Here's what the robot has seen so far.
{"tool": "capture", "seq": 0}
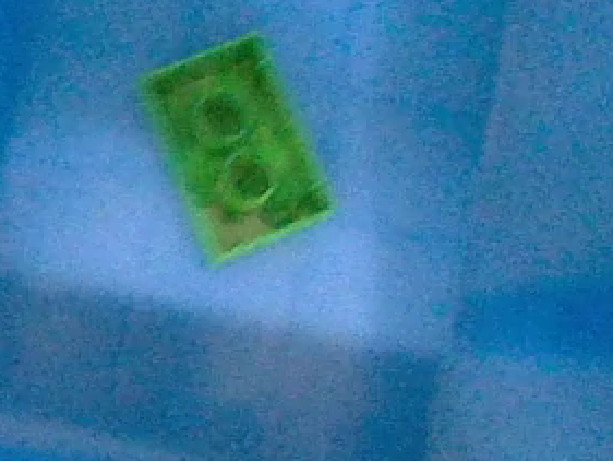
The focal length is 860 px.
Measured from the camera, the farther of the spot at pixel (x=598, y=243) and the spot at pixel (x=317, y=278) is the spot at pixel (x=317, y=278).
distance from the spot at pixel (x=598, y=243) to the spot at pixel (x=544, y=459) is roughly 2in
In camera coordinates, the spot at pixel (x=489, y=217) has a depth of 9in.
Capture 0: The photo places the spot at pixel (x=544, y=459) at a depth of 7in.
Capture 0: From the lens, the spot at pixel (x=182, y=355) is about 9in away.
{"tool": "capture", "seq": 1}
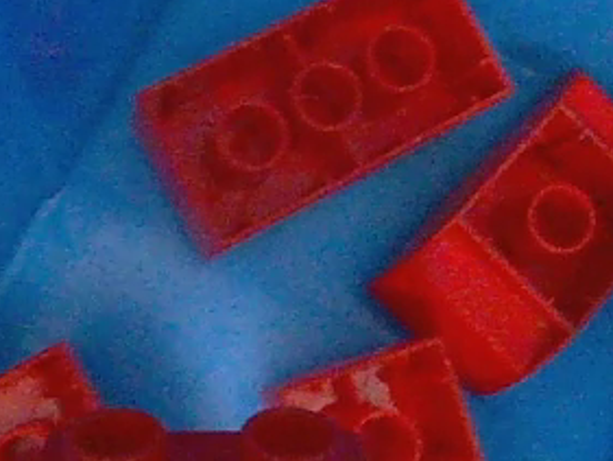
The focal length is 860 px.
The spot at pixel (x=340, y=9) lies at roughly 6in from the camera.
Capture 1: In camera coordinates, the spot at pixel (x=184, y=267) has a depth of 7in.
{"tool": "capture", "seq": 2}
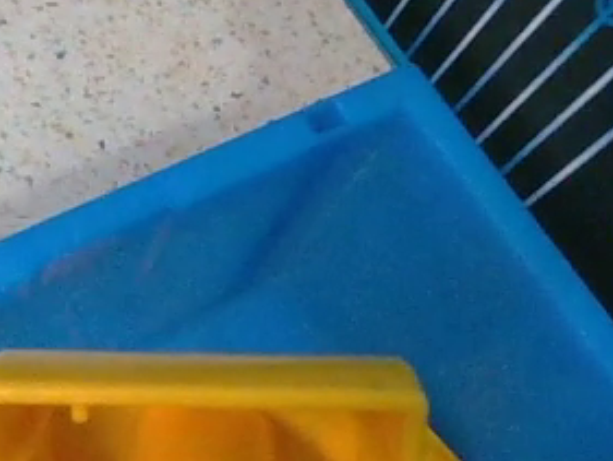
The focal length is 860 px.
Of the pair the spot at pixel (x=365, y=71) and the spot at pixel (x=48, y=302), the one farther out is the spot at pixel (x=365, y=71).
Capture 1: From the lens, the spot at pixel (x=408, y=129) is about 7in away.
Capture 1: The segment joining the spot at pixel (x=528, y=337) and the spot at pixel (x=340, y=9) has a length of 3in.
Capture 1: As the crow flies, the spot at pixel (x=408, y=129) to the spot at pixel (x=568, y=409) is 3in.
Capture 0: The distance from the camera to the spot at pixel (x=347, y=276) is 9in.
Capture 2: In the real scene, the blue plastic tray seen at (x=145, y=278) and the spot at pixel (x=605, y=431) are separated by 5in, point to point.
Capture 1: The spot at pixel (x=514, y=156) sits 6in from the camera.
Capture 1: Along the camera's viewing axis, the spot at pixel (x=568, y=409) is 7in out.
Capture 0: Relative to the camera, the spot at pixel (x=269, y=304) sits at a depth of 9in.
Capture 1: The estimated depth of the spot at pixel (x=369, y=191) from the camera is 7in.
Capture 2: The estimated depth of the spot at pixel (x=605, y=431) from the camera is 9in.
